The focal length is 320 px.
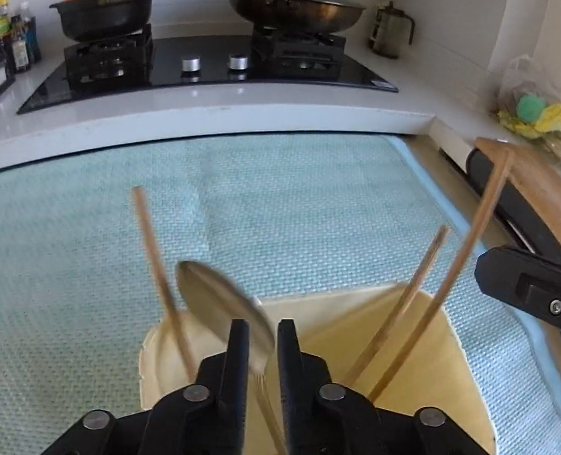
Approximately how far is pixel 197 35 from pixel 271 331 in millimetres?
937

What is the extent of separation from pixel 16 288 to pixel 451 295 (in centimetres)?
48.3

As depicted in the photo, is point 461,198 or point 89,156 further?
point 461,198

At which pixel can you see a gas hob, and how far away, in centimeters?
[209, 68], 55.6 centimeters

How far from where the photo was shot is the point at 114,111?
419mm

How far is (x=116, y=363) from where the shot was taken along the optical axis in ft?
0.755

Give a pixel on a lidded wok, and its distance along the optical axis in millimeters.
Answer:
[299, 10], 531 millimeters

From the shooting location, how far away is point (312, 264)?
0.337 meters

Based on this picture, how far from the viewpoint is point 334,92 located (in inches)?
21.75

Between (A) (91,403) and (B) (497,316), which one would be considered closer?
(A) (91,403)

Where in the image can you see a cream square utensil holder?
(446, 372)

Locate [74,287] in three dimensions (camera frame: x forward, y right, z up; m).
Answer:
(0.273, -0.205, -0.058)

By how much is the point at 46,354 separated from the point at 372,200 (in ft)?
1.387

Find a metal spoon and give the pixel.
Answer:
[220, 299]

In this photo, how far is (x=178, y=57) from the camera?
61.1 centimetres

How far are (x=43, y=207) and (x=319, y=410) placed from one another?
42.1cm

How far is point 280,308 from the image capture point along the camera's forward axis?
15.8cm

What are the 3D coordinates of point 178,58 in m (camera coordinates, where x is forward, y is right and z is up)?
(0.610, -0.214, 0.371)

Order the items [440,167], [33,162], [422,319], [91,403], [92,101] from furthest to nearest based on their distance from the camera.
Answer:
[440,167], [92,101], [33,162], [91,403], [422,319]

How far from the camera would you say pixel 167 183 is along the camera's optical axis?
0.397m

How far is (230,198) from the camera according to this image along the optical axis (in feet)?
1.291
